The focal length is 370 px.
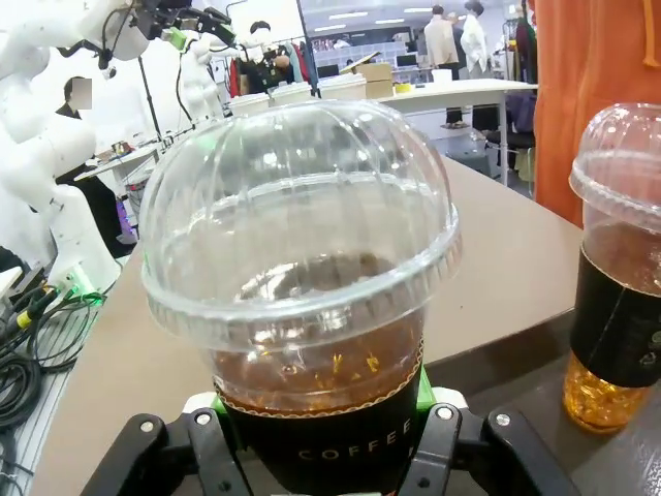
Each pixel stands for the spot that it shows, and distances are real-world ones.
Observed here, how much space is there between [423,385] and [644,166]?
117 millimetres

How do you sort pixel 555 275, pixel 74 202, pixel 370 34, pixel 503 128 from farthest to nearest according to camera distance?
pixel 370 34, pixel 503 128, pixel 74 202, pixel 555 275

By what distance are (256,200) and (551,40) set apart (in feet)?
1.768

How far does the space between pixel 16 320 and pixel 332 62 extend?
5.220 m

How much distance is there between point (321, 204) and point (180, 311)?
0.041 metres

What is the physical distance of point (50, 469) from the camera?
204 millimetres

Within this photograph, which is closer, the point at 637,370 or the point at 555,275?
the point at 637,370

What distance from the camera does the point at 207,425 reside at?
0.097 metres

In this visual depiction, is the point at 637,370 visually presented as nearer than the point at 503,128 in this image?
Yes

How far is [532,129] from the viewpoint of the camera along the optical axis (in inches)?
100.48

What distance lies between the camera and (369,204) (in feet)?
0.286

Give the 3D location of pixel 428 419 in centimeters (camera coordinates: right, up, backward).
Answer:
(2.8, -4.7, -9.9)

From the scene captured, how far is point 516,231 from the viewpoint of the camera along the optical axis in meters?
0.398

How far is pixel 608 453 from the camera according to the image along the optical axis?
0.154m

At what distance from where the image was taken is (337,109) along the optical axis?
0.092 m

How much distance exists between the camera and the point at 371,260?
86 mm

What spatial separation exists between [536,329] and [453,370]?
6.8 centimetres

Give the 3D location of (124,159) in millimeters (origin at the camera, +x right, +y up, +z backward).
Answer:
(-1273, 597, -2010)

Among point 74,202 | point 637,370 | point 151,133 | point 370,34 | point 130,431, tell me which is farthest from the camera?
point 370,34

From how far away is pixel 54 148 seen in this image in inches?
23.97

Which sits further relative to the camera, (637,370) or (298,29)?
(298,29)

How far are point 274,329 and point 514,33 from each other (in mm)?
5520

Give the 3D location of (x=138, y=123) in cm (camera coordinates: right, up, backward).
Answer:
(-133.8, 92.6, -225.5)
